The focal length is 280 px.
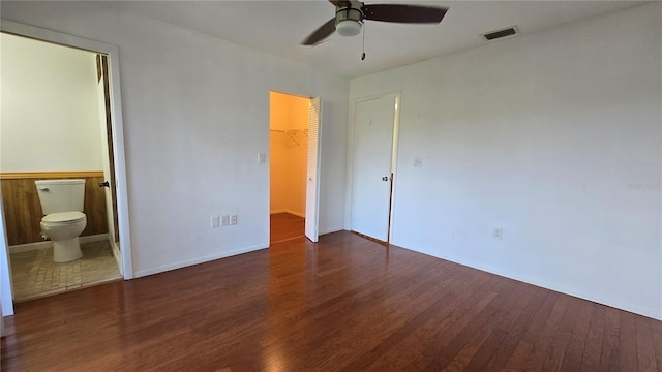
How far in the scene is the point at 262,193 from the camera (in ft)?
11.5

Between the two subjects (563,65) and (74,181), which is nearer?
(563,65)

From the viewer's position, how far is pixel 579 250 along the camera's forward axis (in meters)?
2.50

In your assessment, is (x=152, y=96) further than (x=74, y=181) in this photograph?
No

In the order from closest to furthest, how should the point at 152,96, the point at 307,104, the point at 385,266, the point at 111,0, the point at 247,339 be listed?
the point at 247,339, the point at 111,0, the point at 152,96, the point at 385,266, the point at 307,104

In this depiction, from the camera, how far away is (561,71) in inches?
98.6

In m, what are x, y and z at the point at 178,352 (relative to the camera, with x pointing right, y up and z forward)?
(-0.94, -1.03, 1.72)

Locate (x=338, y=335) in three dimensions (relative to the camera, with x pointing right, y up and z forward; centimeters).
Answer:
(5, -103, 192)

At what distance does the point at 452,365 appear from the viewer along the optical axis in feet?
5.51

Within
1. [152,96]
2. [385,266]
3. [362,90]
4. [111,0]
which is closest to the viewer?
[111,0]

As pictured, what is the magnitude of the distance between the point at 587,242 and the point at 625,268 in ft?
0.97

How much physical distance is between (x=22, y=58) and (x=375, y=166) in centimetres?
437

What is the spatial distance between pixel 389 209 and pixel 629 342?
2.48 meters

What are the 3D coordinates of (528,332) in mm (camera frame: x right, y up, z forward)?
(1430, -1063, 2023)

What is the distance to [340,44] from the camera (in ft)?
9.66

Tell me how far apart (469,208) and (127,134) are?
11.6 ft

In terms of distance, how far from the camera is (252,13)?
2.35 meters

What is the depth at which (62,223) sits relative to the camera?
9.11 ft

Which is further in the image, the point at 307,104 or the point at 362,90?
the point at 307,104

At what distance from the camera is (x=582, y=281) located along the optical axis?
250 centimetres

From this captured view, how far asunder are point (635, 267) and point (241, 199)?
3.73 metres

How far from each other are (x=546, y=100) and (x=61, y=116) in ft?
17.4

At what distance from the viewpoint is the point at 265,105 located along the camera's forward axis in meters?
3.36
